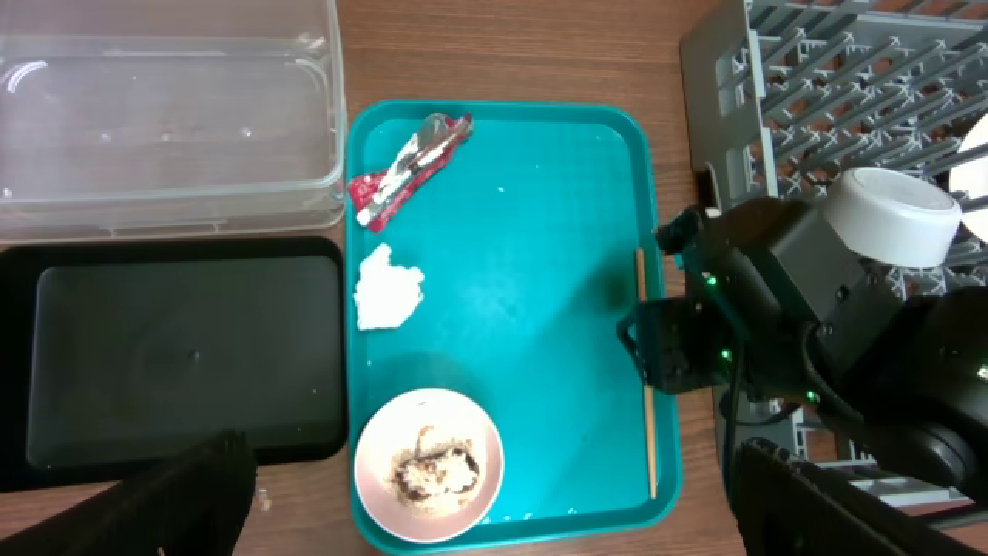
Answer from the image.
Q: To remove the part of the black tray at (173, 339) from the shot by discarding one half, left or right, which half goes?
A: left
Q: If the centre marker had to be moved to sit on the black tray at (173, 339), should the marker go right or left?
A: left
